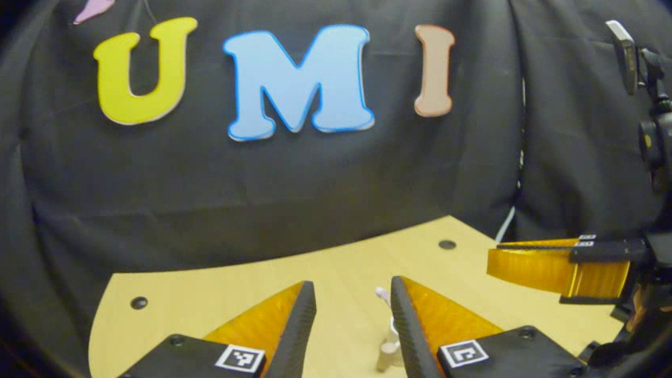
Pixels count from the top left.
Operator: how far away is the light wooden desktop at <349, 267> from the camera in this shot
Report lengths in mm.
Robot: Approximately 620 millimetres.
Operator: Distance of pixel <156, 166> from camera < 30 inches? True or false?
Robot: true
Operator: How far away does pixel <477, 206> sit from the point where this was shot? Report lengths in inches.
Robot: 31.1 inches.
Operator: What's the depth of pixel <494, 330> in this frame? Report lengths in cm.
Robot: Approximately 7.1 centimetres.
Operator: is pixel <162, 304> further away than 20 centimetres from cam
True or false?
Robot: true
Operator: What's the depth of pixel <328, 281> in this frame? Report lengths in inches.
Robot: It's about 22.3 inches away.
